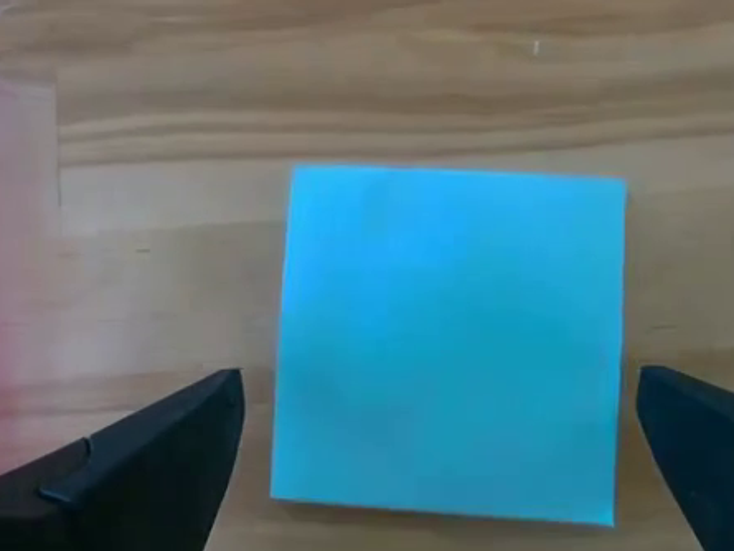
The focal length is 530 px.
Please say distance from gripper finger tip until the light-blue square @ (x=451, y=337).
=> I estimate 0.6 inches.
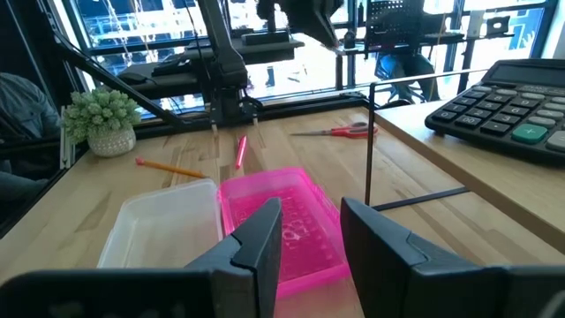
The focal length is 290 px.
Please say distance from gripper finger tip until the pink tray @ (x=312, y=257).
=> I estimate 9.6 inches.
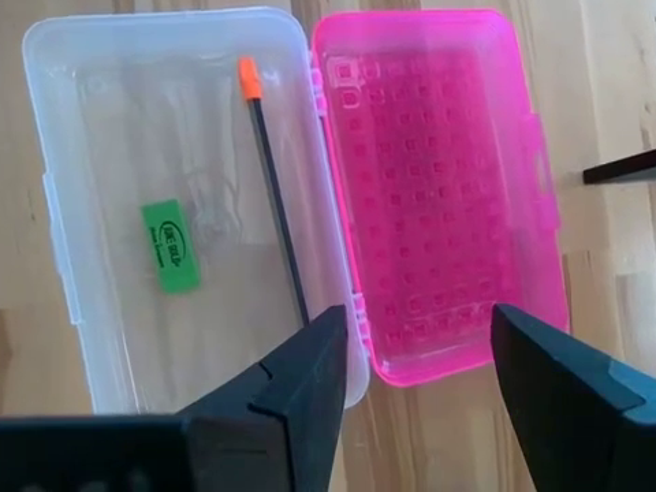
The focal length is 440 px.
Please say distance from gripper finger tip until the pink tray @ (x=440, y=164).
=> I estimate 8.0 inches.
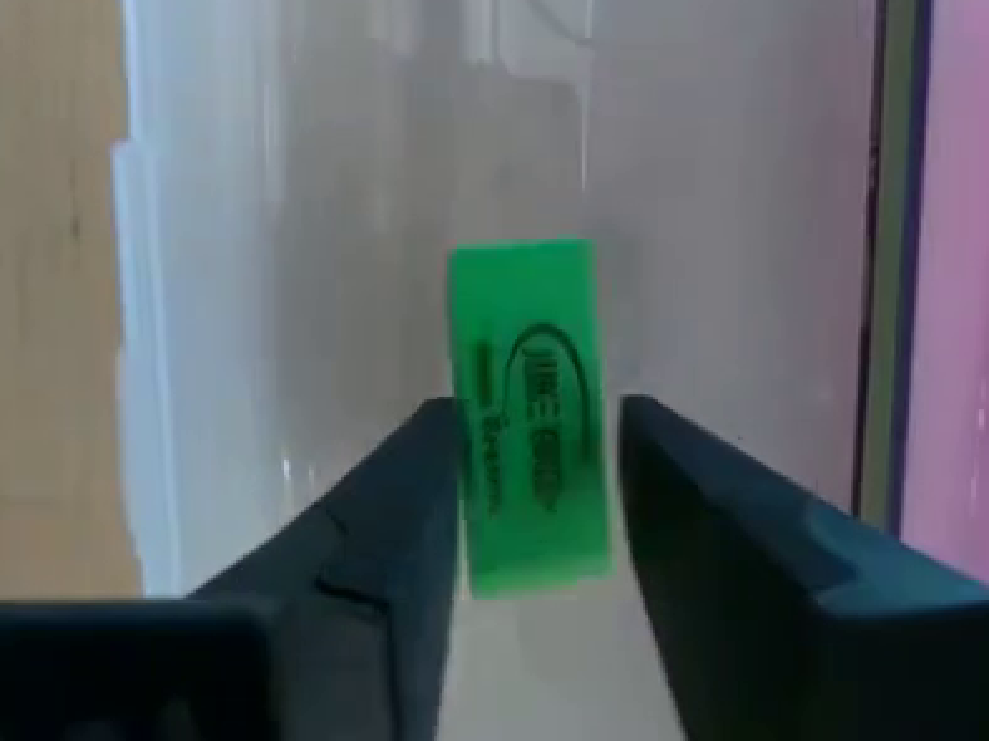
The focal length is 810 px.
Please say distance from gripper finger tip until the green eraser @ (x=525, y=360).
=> I estimate 0.4 inches.
